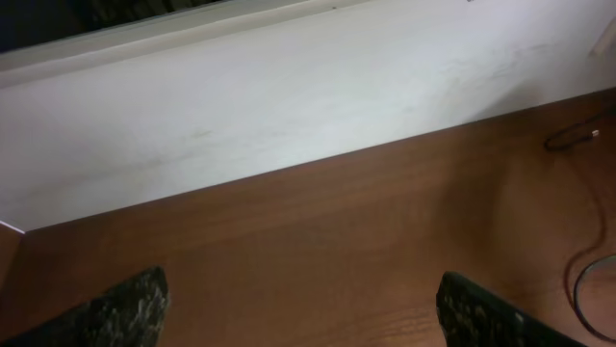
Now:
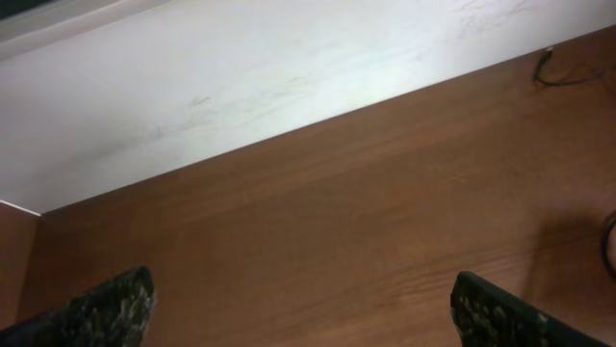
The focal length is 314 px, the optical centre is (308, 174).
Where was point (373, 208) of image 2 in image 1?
[360, 248]
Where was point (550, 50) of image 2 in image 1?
[525, 112]
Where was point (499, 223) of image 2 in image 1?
[477, 270]
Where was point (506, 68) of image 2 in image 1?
[487, 126]
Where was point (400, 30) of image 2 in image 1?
[392, 85]
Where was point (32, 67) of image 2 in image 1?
[48, 93]
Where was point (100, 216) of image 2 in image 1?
[87, 238]
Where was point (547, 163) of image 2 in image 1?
[522, 215]
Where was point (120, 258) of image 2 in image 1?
[103, 283]
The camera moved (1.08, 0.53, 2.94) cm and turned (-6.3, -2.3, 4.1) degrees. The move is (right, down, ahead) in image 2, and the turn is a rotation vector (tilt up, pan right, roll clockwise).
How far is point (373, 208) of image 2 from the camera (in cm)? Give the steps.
Same point in image 1: (360, 248)
Lens distortion: small
Corrected for the turn = (360, 248) rotated by (6.3, 2.3, -4.1) degrees = (376, 209)
Parallax in x = 376 - 373 = 3 px, too small to triangulate
Depth: about 61.8 cm
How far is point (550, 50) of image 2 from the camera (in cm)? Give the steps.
Same point in image 1: (525, 112)
Lens distortion: small
Corrected for the turn = (525, 112) rotated by (6.3, 2.3, -4.1) degrees = (545, 56)
Parallax in y = 56 - 50 = 6 px, too small to triangulate
Depth: about 72.0 cm
